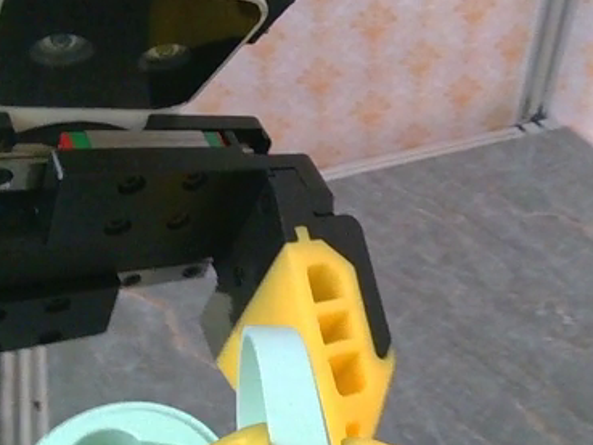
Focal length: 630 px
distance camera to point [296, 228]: 15.7 cm
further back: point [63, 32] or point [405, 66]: Point [405, 66]
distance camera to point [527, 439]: 50.8 cm
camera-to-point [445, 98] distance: 88.1 cm
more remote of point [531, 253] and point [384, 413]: Point [531, 253]
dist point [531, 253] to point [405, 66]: 30.6 cm
